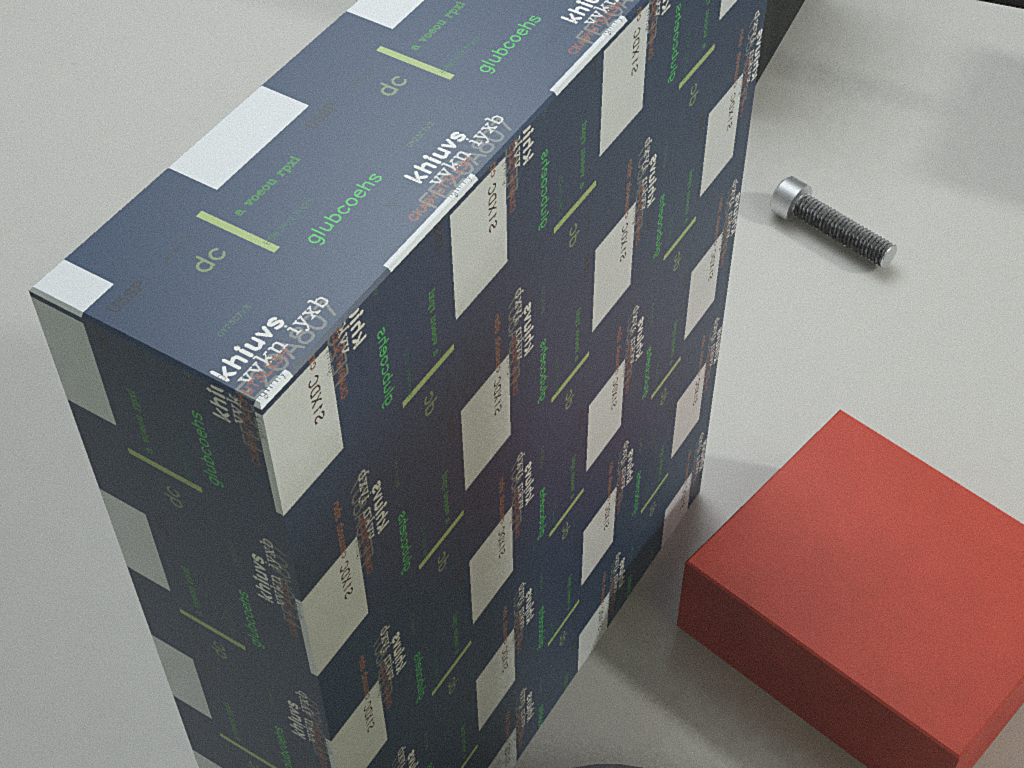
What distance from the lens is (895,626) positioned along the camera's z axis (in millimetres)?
522

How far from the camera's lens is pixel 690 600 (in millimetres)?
554

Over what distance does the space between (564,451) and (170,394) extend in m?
0.167

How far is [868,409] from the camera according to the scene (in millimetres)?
639

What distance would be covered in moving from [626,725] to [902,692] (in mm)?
98

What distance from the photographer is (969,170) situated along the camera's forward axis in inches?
28.82

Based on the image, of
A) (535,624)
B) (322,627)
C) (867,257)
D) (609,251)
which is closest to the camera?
(322,627)

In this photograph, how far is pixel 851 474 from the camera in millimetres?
564

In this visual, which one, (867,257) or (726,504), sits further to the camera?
(867,257)

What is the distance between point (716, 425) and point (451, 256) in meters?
0.327

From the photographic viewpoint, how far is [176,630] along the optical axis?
1.266 feet

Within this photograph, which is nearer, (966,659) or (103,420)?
(103,420)

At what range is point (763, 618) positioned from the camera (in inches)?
20.69

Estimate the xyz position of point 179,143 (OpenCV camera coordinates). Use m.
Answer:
(-0.160, -0.116, 0.750)

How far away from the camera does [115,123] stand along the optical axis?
76.1 cm

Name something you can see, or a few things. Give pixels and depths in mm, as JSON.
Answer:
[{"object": "bolt", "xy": [829, 221], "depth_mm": 692}]

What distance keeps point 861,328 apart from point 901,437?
60 mm

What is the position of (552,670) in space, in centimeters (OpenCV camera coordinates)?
(1.4, 9.7, 52.9)
